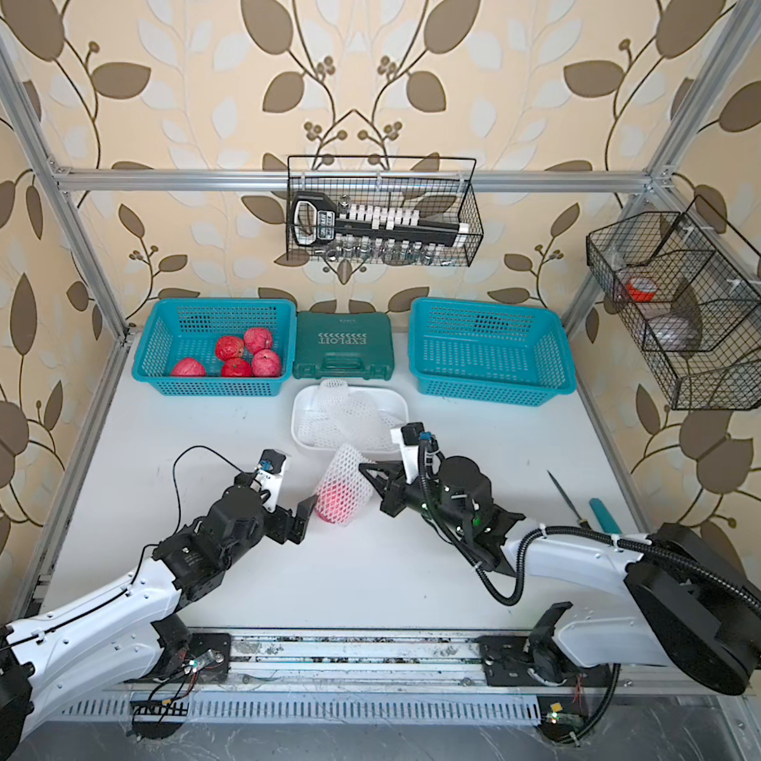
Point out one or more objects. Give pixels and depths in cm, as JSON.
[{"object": "netted apple", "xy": [229, 347], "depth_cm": 112.0}, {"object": "red object in wire basket", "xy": [640, 289], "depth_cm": 82.2}, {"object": "green plastic tool case", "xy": [328, 345], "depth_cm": 114.0}, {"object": "black white tool in basket", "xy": [348, 230], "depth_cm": 87.1}]
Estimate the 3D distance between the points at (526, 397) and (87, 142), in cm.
104.0
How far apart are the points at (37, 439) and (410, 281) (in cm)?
89.1
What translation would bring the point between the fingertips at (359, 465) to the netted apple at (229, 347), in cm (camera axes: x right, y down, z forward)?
-28.3, -22.6, 29.9
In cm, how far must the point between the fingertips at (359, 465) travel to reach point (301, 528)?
15.6
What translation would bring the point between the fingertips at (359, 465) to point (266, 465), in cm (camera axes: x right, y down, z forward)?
-15.3, -2.3, -12.2
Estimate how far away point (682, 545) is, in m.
0.463
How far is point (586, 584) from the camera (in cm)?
53.5
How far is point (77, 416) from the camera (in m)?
1.065
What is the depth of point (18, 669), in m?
0.440
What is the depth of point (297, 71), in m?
0.807
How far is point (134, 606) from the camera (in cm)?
52.8
